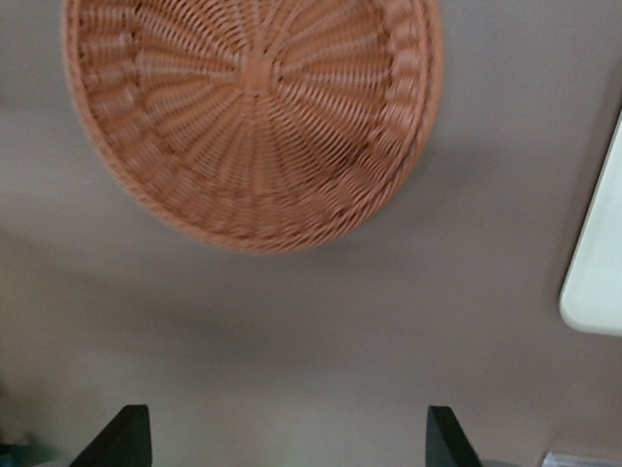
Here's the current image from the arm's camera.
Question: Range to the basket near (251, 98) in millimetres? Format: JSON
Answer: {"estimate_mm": 418}

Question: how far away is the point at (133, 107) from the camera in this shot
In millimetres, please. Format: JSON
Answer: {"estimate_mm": 422}

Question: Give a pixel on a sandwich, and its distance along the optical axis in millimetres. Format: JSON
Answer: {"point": null, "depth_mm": null}

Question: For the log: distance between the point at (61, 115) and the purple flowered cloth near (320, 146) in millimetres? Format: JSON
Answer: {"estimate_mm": null}

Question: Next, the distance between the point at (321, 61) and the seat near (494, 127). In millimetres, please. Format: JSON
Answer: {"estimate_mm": null}

